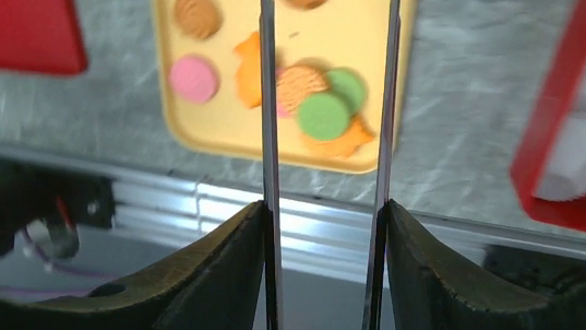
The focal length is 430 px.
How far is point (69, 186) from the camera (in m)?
0.479
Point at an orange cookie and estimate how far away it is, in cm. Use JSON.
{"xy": [343, 146], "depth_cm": 38.6}
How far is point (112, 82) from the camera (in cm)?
42.3
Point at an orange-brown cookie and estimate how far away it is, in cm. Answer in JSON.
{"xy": [196, 14], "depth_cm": 36.5}
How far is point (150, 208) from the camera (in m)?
0.480
